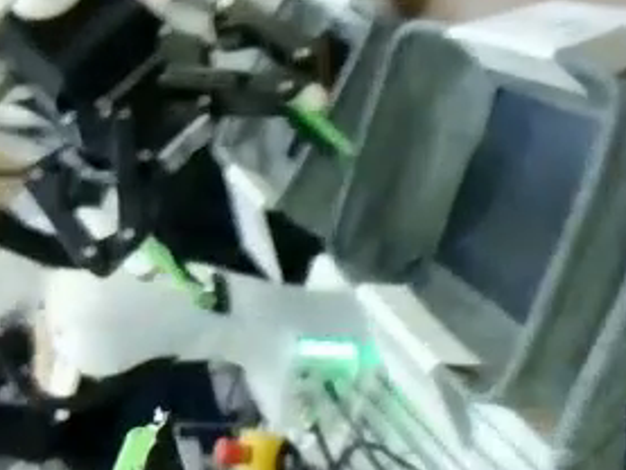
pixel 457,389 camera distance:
51.0 centimetres
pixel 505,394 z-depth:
46.7 centimetres
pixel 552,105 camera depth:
60.9 centimetres
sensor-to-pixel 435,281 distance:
67.8 centimetres
